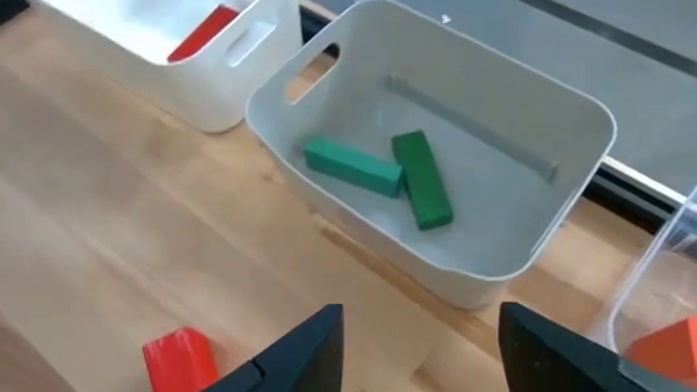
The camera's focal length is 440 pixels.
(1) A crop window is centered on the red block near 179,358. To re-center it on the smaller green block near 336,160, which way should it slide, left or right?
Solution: right
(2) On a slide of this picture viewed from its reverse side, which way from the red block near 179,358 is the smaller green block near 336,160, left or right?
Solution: left
